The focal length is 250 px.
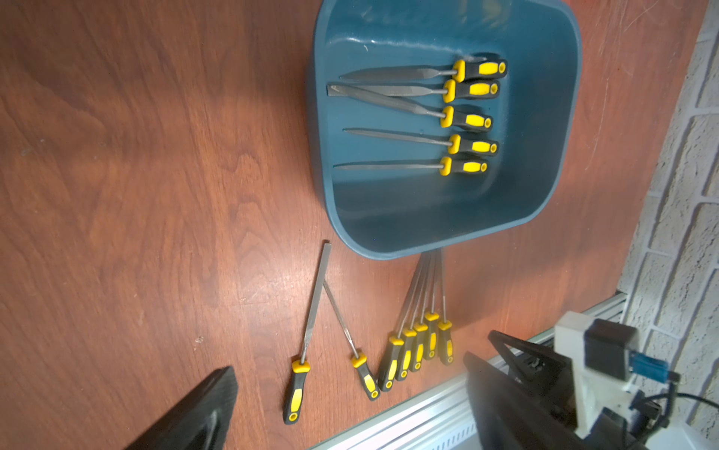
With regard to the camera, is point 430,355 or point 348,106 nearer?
point 348,106

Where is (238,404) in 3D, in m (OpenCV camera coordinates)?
(-0.109, 0.153, 0.239)

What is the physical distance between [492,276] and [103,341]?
1.362 feet

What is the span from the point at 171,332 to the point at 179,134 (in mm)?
141

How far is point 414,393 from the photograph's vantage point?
350 millimetres

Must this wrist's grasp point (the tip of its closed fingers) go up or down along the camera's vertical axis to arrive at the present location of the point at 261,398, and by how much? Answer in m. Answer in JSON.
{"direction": "down", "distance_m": 0.103}

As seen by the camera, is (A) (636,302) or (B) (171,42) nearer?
(B) (171,42)

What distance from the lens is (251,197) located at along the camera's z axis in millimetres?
197

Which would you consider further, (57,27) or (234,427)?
(234,427)

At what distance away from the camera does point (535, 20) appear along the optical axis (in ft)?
0.666

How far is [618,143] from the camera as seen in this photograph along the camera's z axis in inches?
16.13

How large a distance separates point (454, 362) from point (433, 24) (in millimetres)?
381

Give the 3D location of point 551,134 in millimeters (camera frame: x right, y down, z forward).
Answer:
(193, -89, 246)

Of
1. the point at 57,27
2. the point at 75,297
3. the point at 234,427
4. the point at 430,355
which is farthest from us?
the point at 430,355

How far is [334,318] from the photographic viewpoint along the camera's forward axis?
0.261 meters

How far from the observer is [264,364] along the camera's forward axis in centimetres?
24.0

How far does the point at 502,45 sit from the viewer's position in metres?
0.238

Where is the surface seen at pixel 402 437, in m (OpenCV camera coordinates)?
(0.070, 0.275, 0.361)

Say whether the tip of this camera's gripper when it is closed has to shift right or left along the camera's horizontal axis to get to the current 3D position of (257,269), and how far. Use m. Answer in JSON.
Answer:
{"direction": "left", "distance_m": 0.082}

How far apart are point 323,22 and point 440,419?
1.577 ft

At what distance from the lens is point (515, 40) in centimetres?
22.9

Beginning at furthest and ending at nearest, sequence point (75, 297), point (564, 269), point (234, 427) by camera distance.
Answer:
point (564, 269) > point (234, 427) > point (75, 297)

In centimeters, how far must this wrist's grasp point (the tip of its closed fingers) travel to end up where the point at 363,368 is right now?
20.8

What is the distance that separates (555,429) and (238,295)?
21.0cm

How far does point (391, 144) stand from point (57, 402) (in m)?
0.315

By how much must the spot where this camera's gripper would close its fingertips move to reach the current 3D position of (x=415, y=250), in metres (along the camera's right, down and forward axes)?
(0.046, -0.037, 0.096)

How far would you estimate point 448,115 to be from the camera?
0.238m
